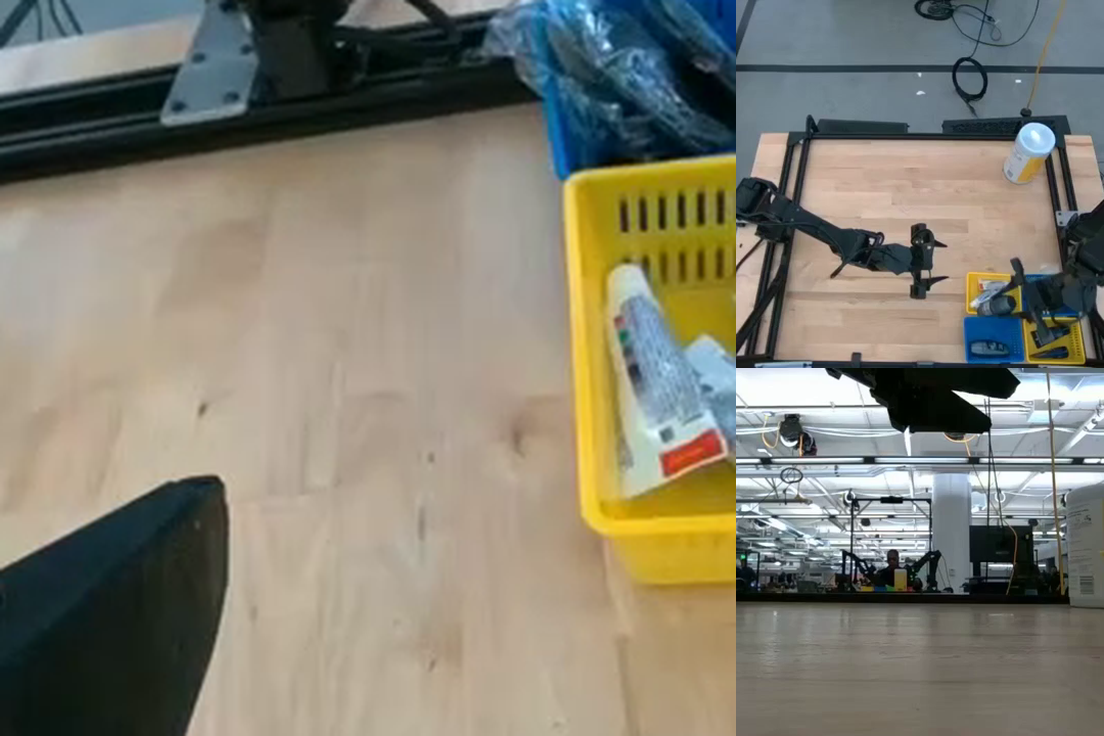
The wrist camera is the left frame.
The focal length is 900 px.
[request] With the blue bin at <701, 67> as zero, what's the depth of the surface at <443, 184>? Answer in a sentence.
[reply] The distance from the camera to the surface at <443, 184> exceeds that to the blue bin at <701, 67> by 7.6 centimeters.
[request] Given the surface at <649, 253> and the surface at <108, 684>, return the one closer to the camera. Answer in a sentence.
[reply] Of the two, the surface at <649, 253> and the surface at <108, 684>, the one nearest the camera is the surface at <108, 684>.
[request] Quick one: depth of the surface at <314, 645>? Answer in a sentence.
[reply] The camera is separated from the surface at <314, 645> by 28.8 centimeters.
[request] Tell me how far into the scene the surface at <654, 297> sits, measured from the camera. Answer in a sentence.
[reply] Along the camera's viewing axis, the surface at <654, 297> is 31.7 centimeters out.
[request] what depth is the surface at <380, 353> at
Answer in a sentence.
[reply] Along the camera's viewing axis, the surface at <380, 353> is 36.7 centimeters out.
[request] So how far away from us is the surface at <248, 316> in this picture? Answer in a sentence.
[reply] The picture puts the surface at <248, 316> at a depth of 40.2 centimeters.
